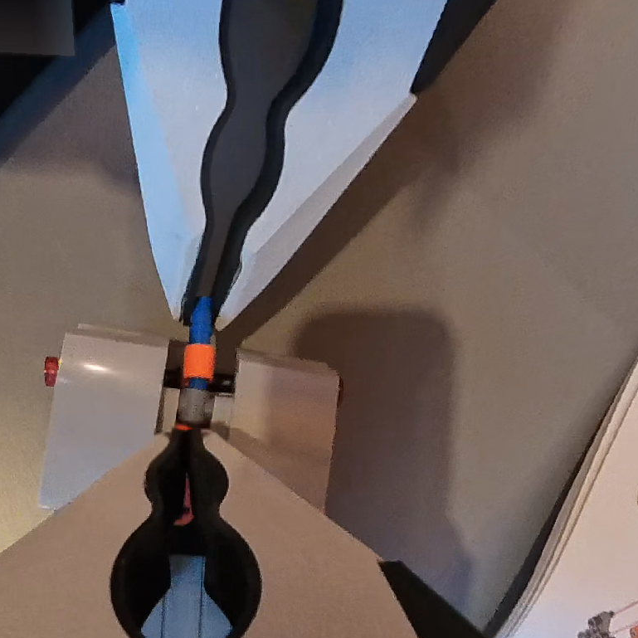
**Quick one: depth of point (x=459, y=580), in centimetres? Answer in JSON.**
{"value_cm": 20.7}

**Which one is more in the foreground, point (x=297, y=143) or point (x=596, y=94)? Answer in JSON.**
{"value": "point (x=297, y=143)"}

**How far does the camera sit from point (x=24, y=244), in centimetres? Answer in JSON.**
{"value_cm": 20.1}

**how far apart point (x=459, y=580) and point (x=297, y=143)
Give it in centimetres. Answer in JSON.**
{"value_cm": 13.8}

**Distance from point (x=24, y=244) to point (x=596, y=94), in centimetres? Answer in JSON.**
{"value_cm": 18.4}

